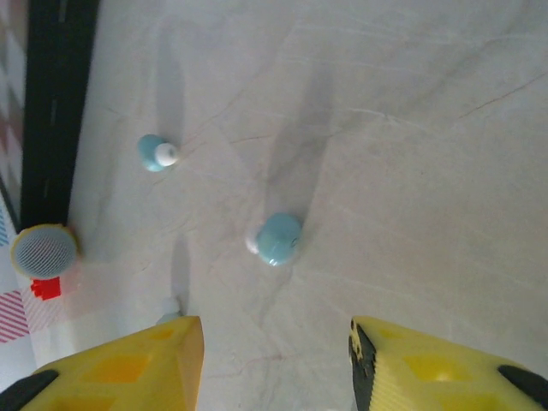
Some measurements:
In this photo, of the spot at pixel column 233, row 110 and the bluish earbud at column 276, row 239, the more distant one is the spot at pixel column 233, row 110.
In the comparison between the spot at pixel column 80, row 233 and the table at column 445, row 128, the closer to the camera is the table at column 445, row 128.
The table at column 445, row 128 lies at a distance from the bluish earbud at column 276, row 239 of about 6.8 cm.
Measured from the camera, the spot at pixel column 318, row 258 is 13.3 cm away.
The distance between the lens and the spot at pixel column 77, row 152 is 29.4 cm.
